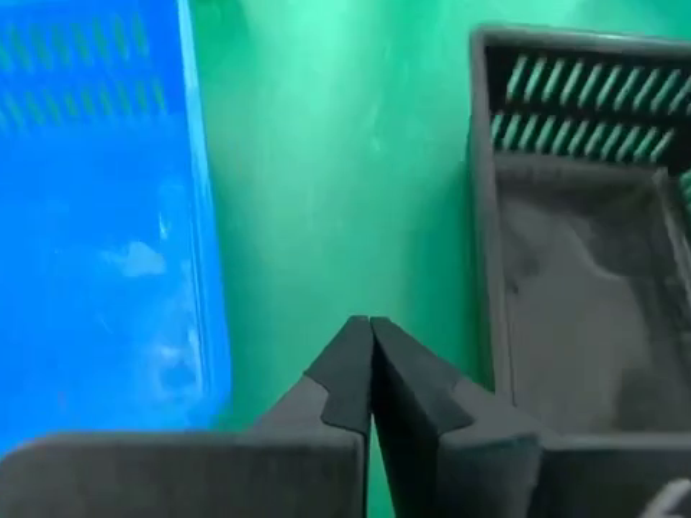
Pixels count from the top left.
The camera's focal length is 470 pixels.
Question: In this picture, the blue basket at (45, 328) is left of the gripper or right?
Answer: left

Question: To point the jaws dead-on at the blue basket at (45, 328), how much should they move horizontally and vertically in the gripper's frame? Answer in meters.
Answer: left 0.107 meters and down 0.020 meters

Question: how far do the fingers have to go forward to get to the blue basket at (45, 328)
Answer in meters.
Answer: 0.045 meters

